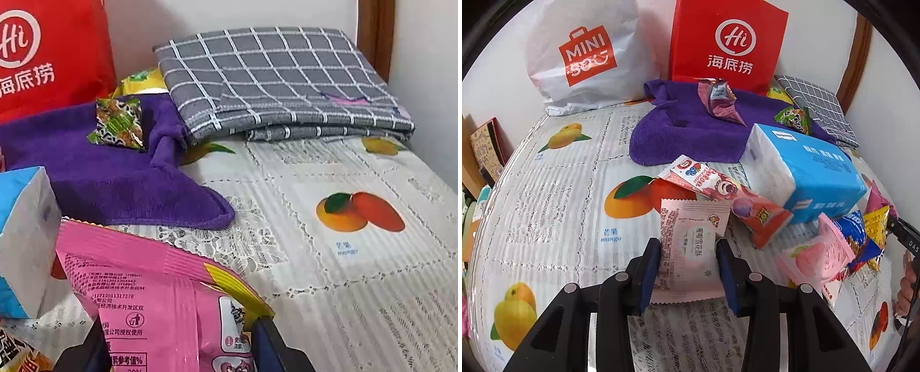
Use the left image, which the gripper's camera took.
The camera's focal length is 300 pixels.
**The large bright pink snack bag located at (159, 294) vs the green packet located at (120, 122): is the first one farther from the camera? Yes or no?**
no

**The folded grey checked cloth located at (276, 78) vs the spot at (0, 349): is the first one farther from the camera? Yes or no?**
yes

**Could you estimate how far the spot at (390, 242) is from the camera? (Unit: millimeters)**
About 199 millimeters from the camera.

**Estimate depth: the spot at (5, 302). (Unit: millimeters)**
Estimated at 124 millimeters.

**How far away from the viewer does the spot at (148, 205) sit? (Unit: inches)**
Close to 8 inches.

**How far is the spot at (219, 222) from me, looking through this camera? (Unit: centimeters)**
20 centimeters or so.

